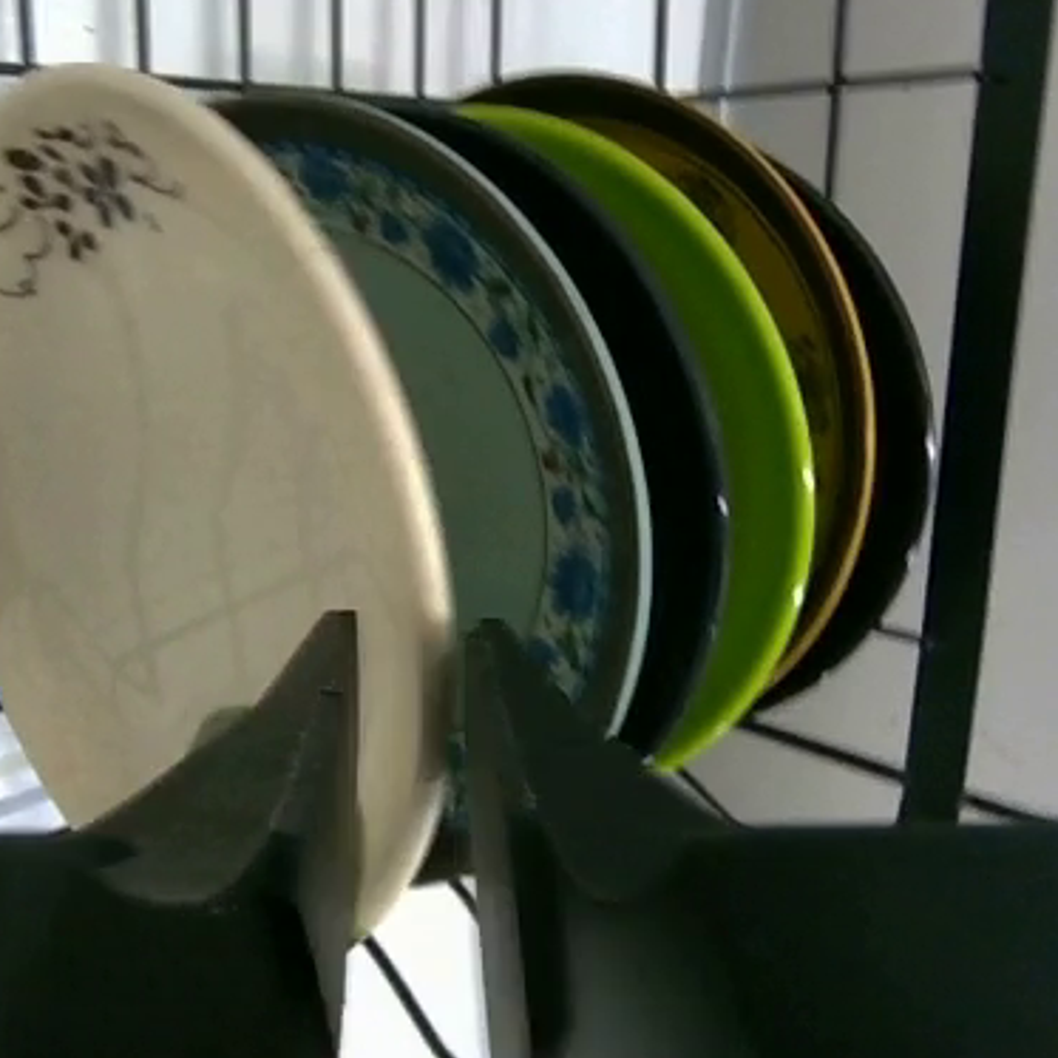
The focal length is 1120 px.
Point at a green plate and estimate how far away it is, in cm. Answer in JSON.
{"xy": [741, 353], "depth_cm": 19.4}
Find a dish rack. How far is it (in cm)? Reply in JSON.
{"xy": [1008, 216], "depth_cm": 24.4}
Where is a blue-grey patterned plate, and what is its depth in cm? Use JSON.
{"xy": [497, 347], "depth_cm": 18.3}
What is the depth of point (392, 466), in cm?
14.0
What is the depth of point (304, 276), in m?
0.144
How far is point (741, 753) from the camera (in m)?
0.527
